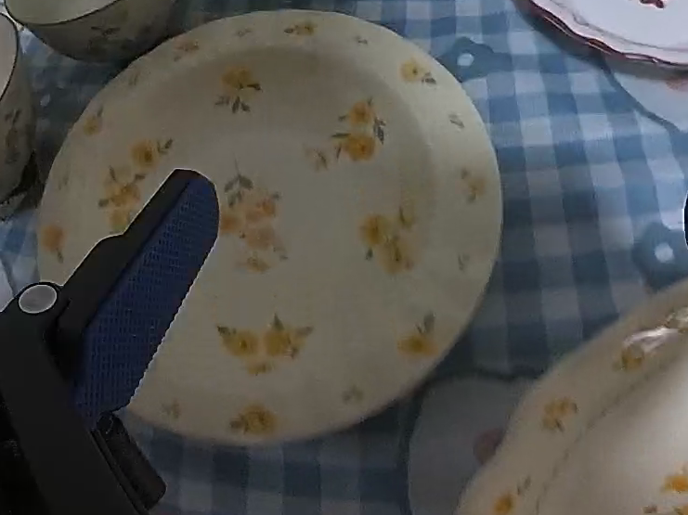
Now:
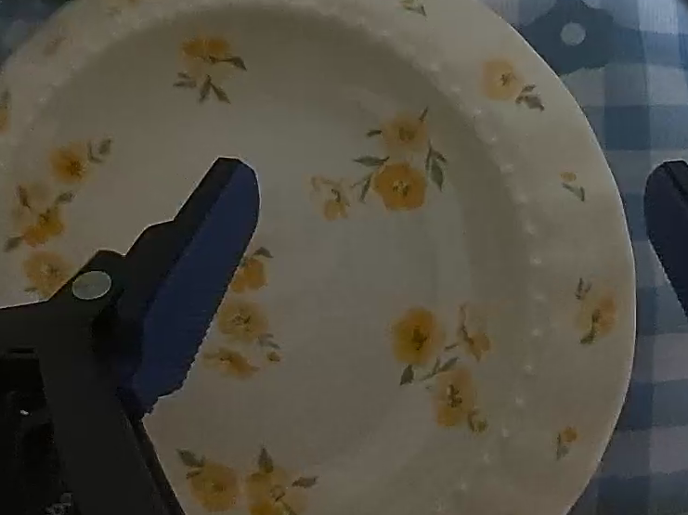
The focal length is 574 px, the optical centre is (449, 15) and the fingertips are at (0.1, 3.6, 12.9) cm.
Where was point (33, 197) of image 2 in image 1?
[120, 174]
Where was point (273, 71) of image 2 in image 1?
[279, 88]
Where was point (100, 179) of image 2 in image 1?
[164, 165]
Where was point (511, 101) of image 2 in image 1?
[417, 82]
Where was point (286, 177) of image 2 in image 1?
[288, 152]
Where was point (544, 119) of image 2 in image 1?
[437, 89]
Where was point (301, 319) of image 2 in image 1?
[300, 233]
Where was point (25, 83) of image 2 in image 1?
[113, 103]
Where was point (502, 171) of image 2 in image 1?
[415, 121]
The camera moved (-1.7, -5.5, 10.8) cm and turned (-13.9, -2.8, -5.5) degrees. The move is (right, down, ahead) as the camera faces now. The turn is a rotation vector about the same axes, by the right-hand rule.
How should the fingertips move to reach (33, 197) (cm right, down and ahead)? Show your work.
In image 1: (120, 174)
Lens distortion: too large to triangulate
Estimated depth ≈ 13.7 cm
Right of the camera ≈ -13.0 cm
Down from the camera ≈ 5.7 cm
From the fingertips = (right, down, depth) − fingertips = (-13.0, 5.7, 13.7) − (0.1, 3.6, 12.9) = (-13.1, 2.1, 0.8) cm
Between the fingers? no
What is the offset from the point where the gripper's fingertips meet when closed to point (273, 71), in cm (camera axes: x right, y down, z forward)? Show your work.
In image 1: (279, 88)
Lens distortion: small
With the camera's turn undone = (279, 88) rotated by (13.9, 2.8, 5.5) degrees = (309, -67)
Parallax in y = -67 − 71 = -138 px
Pixels from centre = -67 − 15 = -82 px
Depth = (focal length × move down − pixels from centre × move ahead) ÷ parallax = (574 × (-5.5) − (-82) × 10.8) ÷ (-138) = (-3157 − (-885.6)) ÷ (-138) = -2271.4 ÷ (-138) = 16.5 cm
Right of the camera ≈ -5.2 cm
Down from the camera ≈ 1.7 cm
From the fingertips = (right, down, depth) − fingertips = (-5.2, 1.7, 16.5) − (0.1, 3.6, 12.9) = (-5.3, -1.9, 3.6) cm
Between the fingers? no
